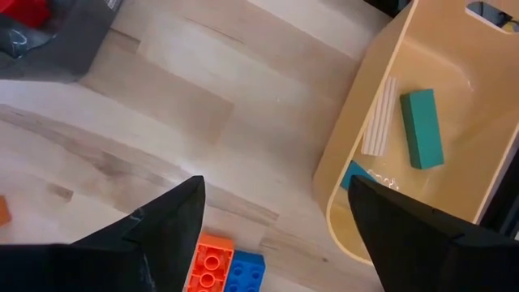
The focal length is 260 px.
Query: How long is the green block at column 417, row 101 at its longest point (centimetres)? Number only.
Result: 7
